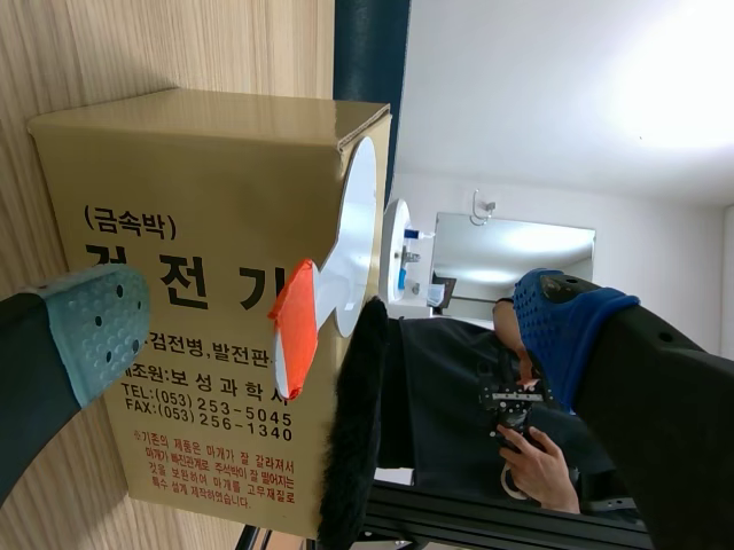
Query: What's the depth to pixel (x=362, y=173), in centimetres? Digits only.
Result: 14.6
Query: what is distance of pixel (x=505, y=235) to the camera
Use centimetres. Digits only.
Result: 301.0
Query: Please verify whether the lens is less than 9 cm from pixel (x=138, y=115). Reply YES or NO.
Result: NO
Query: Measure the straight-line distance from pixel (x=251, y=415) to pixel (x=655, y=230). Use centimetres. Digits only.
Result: 314.0
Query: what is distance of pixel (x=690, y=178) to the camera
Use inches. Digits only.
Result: 95.4
